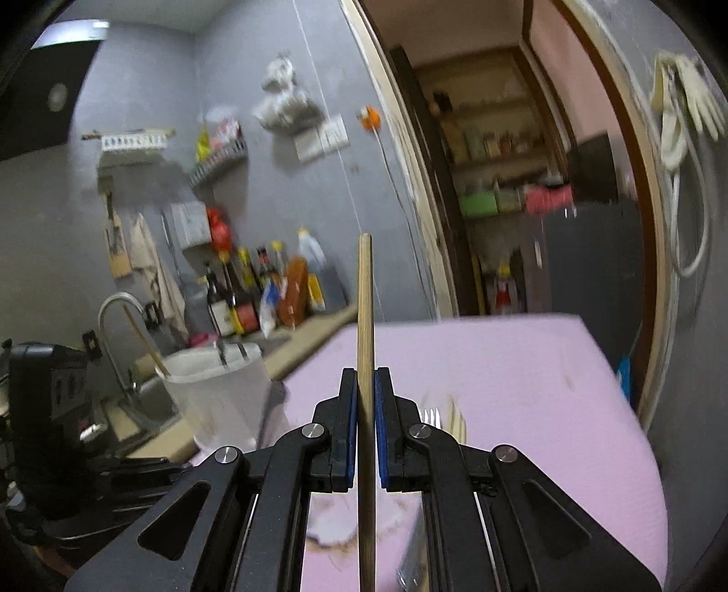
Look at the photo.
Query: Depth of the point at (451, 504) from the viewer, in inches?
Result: 2.0 in or so.
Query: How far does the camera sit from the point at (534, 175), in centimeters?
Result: It's 147.3 cm away.
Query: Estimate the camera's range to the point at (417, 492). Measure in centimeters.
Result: Maybe 19.0 cm.
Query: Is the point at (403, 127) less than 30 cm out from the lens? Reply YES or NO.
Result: NO
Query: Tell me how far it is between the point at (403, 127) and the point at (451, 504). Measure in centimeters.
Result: Straight line: 77.7 cm.
